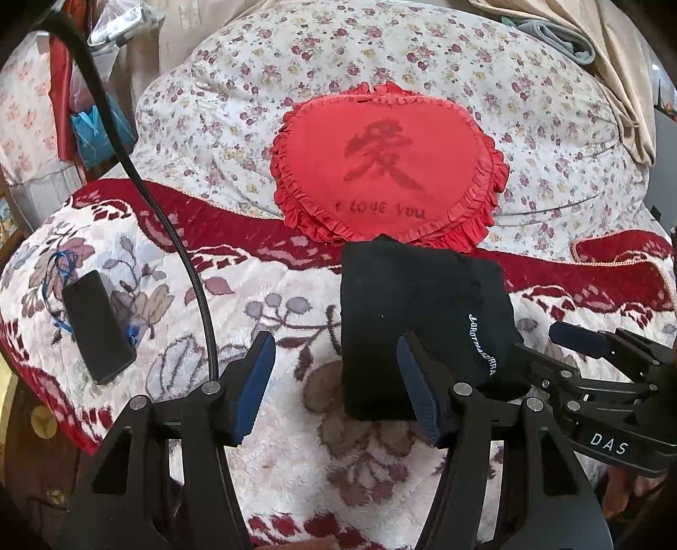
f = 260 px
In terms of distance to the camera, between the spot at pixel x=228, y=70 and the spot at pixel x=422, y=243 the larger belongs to the spot at pixel x=228, y=70.
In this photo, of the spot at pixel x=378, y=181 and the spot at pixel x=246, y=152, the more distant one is the spot at pixel x=246, y=152.
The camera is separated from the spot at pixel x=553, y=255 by 43.2 cm.
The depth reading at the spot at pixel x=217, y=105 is 49.1 cm.
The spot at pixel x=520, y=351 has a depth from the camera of 12.9 cm.
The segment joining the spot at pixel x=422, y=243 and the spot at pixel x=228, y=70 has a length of 60.5 cm.
